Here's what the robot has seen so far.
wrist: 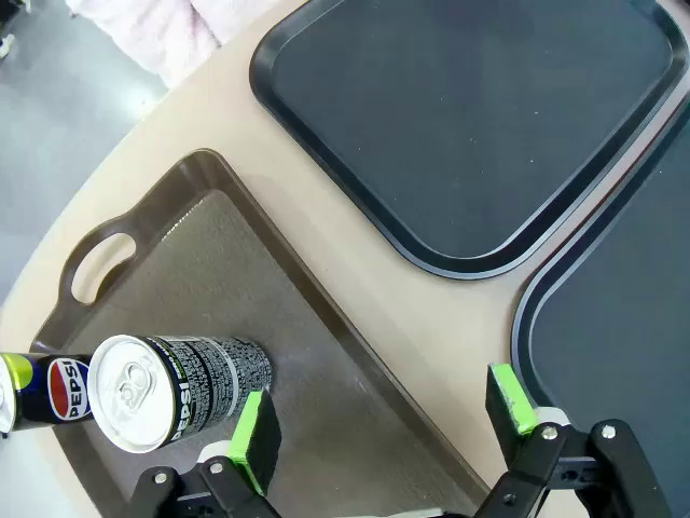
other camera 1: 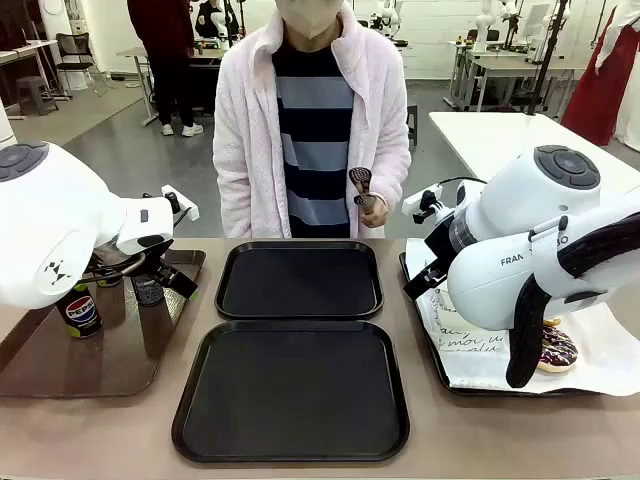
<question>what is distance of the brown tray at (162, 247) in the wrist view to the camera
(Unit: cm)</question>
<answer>The brown tray at (162, 247) in the wrist view lies at roughly 28.3 centimetres from the camera.</answer>
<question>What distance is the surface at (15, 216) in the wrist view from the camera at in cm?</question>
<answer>The surface at (15, 216) in the wrist view sits 118.6 centimetres from the camera.</answer>
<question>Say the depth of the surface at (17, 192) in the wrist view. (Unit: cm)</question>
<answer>The distance between the lens and the surface at (17, 192) in the wrist view is 120.0 centimetres.</answer>
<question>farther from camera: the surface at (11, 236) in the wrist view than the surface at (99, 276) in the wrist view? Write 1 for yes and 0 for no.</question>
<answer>1</answer>
